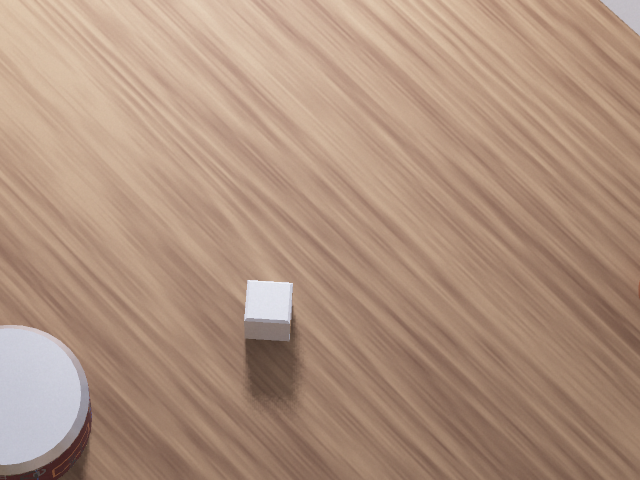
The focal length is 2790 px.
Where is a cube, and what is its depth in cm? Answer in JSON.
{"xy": [268, 310], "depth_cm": 147.5}
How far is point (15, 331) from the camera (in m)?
1.455
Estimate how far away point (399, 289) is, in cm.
150.9
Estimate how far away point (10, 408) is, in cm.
143.5
